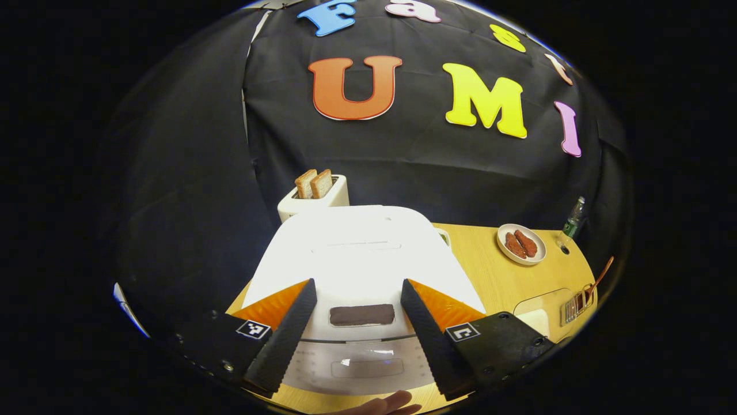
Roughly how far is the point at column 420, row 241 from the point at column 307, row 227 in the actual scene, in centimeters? 16.1 cm
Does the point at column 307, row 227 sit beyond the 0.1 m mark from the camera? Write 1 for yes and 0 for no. 1
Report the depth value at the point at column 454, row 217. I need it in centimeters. 63.2 cm
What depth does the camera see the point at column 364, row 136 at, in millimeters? 526 mm
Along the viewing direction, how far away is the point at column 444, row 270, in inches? 7.1 in
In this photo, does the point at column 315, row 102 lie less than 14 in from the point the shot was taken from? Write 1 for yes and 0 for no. 0
